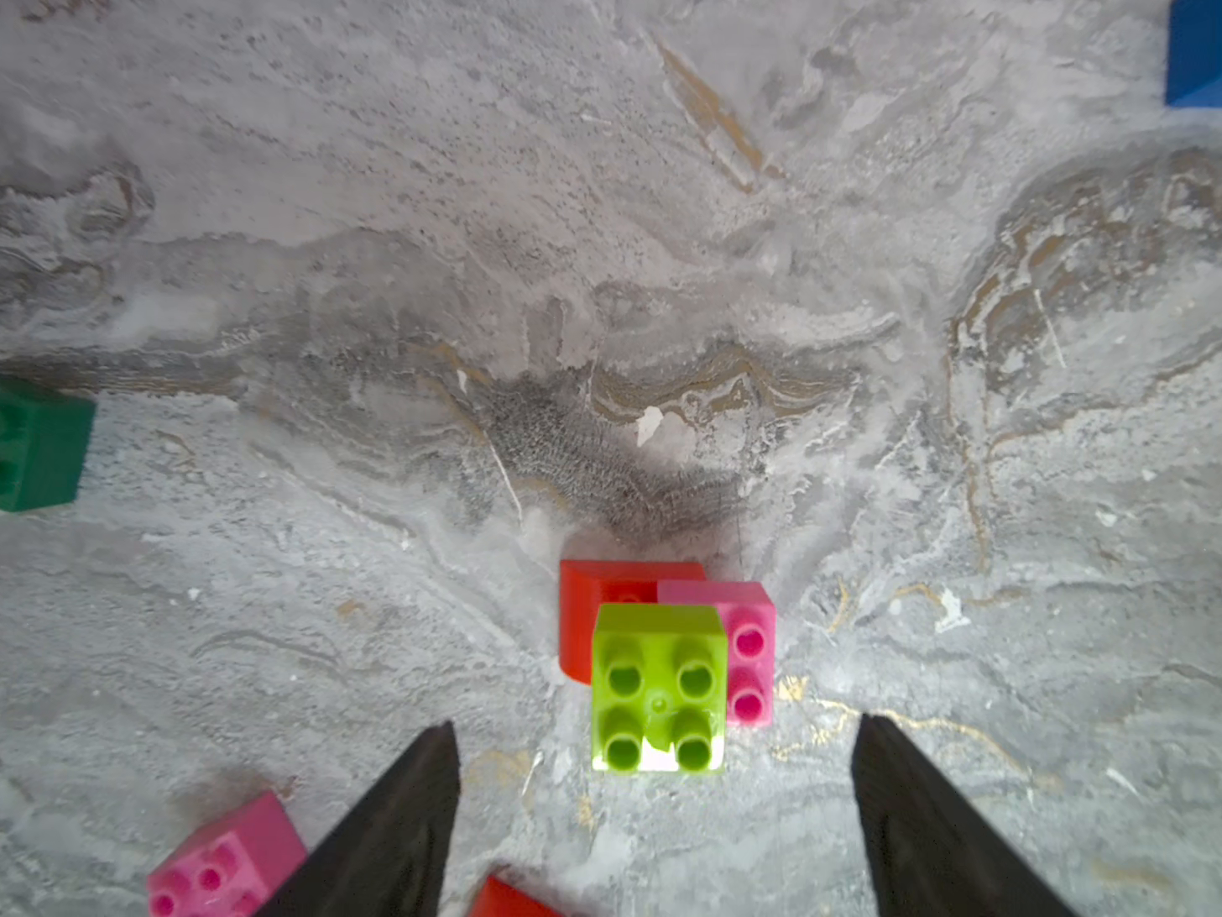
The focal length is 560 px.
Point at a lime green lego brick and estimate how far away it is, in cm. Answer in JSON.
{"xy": [657, 646], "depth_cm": 13.2}
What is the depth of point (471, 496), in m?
0.185
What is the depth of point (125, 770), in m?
0.188
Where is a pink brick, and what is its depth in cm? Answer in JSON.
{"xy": [227, 869], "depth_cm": 16.9}
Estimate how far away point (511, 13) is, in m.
0.177
